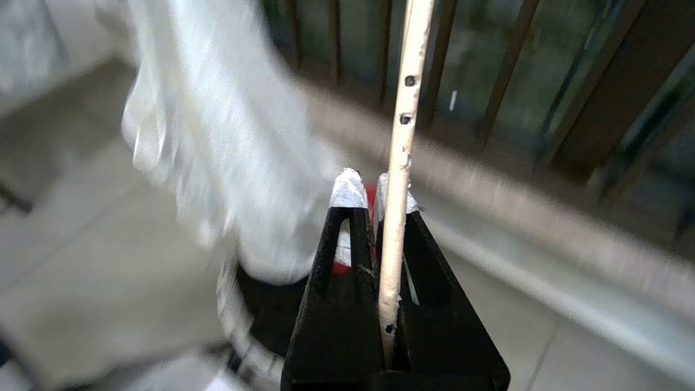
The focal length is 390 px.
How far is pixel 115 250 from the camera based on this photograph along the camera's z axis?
1121mm

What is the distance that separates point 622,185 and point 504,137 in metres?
0.235

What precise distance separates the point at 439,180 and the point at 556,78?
0.289 m

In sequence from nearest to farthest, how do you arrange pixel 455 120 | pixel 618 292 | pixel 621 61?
pixel 621 61
pixel 618 292
pixel 455 120

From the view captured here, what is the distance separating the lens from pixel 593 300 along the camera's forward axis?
32.84 inches

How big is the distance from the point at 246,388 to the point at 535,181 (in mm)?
660

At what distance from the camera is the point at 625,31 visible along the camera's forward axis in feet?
1.816

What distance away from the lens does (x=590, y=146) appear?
2.366 ft

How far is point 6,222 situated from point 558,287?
1.565 metres

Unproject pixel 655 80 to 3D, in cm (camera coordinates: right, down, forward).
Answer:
(44.9, -16.8, 58.4)

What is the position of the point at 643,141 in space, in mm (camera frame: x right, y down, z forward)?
(492, -90, 665)

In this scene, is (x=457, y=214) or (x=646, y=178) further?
(x=457, y=214)

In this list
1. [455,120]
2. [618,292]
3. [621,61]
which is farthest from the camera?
[455,120]

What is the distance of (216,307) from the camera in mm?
1011

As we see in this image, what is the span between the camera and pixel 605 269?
2.369 feet

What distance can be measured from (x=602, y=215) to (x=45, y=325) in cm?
133.0

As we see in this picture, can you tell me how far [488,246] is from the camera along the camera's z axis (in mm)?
930

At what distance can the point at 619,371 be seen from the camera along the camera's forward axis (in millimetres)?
870

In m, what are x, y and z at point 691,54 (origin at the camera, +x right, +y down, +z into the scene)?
(0.460, -0.189, 0.539)

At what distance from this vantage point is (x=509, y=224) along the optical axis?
2.593ft

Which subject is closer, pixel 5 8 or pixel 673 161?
pixel 673 161

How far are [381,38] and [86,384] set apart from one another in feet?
2.813
